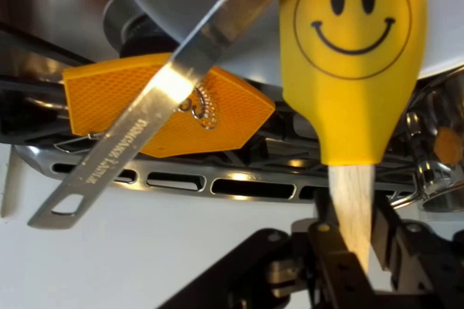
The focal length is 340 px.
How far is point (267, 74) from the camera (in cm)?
17.6
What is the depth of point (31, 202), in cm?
40.8
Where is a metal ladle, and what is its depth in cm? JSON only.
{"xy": [121, 140], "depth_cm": 15.6}
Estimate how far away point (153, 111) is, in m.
0.151
